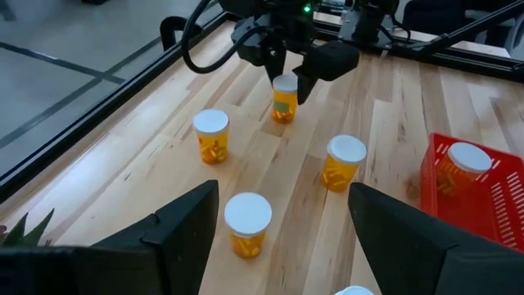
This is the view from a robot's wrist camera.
Along its own axes, the gripper should go toward the white cap at 248,212 by 25 millimeters to the left and 85 millimeters down.
Compared with the fingertips, the unlabeled orange pill bottle at 346,147 sits off to the side by 88 millimeters to the right.
As shown by the wrist cam, the gripper reaches the basket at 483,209 in aim by moving down.
In the photo, the translucent orange pill bottle at 211,119 is found to the left of the gripper.
With respect to the fingers, the basket is located on the right.
The fingertips would draw even with the translucent orange pill bottle at 211,119 after a forward move of 232 millimeters.
From the lens, the unlabeled orange pill bottle at 346,147 is about 317 millimeters away.
